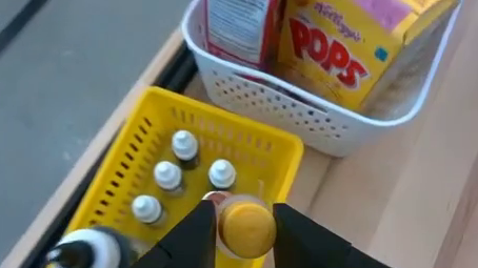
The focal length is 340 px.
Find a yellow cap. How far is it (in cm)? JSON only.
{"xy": [245, 218], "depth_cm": 9.6}
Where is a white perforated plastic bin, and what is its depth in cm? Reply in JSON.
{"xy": [245, 90], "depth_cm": 22.7}
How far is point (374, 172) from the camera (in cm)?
26.1
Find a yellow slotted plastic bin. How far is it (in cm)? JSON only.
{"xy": [262, 148], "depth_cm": 23.6}
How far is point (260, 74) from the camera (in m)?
0.196
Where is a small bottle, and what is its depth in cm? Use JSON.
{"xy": [184, 142], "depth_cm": 23.4}
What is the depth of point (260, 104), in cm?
23.6
